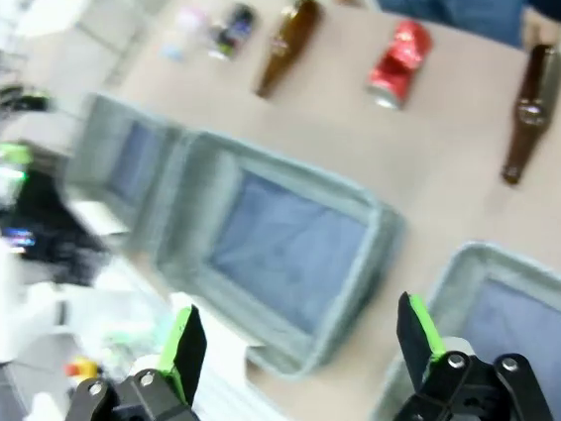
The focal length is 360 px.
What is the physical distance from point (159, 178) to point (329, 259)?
26.9 cm

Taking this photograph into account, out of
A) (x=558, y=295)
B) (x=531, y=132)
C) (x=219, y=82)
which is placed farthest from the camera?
(x=219, y=82)

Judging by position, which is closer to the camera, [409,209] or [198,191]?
[409,209]

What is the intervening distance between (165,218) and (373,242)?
28.6 cm

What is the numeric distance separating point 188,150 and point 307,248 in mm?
197

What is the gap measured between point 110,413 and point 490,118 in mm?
432

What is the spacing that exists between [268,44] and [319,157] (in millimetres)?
236

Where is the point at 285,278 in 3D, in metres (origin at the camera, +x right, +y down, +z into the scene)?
(0.007, 0.083, 0.435)

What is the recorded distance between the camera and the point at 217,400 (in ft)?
1.454

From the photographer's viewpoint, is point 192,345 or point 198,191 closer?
point 192,345

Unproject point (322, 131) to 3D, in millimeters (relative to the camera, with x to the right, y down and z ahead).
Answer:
(56, -105, 470)

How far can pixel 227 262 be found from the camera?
1.559ft

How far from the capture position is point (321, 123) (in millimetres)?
474

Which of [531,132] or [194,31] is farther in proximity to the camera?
[194,31]

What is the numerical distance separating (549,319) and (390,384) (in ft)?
0.580

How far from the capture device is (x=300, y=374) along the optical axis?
0.314m

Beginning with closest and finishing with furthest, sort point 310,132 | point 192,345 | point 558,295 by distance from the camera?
point 192,345
point 558,295
point 310,132

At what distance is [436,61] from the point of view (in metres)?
0.413

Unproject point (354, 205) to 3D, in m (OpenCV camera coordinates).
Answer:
(0.086, -0.006, 0.413)

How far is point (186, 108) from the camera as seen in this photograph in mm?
612

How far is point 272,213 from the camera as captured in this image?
0.464m

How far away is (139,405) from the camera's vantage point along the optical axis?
3.42 inches

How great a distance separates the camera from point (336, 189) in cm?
41.2
